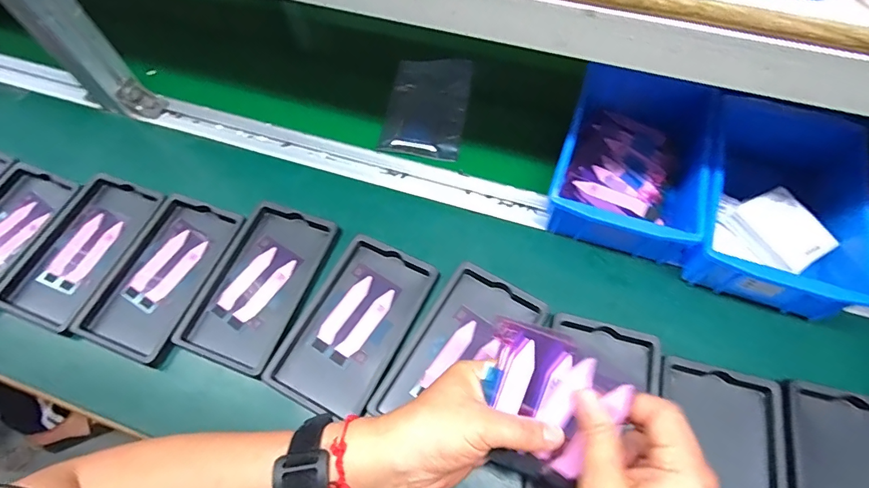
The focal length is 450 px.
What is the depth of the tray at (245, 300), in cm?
43.0
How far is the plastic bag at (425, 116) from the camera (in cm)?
54.1
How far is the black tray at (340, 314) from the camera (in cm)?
40.9
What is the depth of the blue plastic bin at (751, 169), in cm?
42.4
